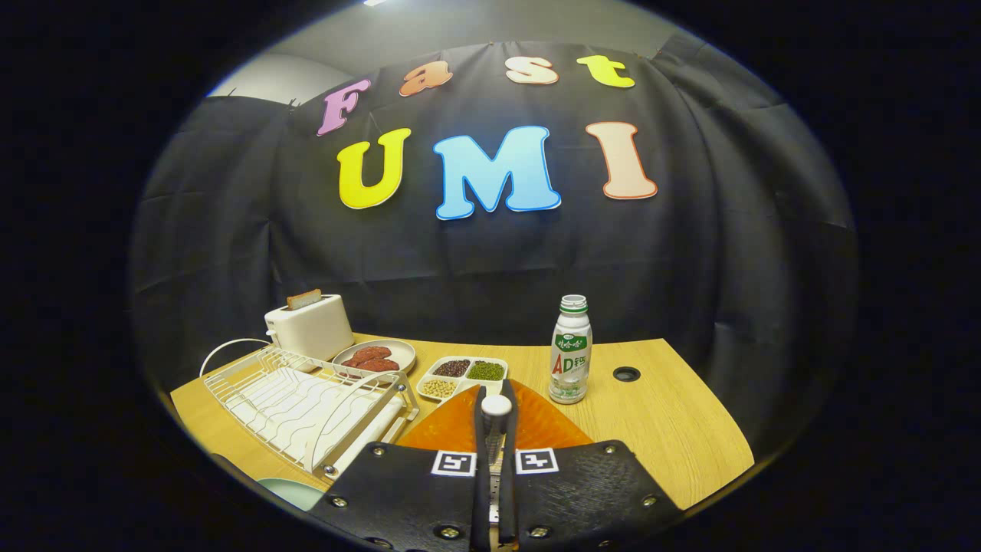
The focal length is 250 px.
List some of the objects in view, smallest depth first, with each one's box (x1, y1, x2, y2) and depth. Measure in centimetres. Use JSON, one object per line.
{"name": "white green bottle", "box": [549, 294, 592, 404], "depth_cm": 31.6}
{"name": "bread slice", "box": [287, 288, 323, 310], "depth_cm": 45.5}
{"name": "red meat patty", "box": [356, 358, 399, 372], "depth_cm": 47.3}
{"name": "white toaster", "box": [264, 294, 354, 360], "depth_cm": 47.3}
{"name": "red meat patty", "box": [351, 346, 392, 364], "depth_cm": 51.5}
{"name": "white plate", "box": [332, 339, 415, 377], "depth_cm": 54.1}
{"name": "colorful foam letter", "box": [586, 122, 658, 199], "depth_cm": 55.3}
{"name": "colorful foam letter", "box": [433, 126, 561, 220], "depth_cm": 58.4}
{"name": "colorful foam letter", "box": [337, 128, 411, 209], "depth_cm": 66.2}

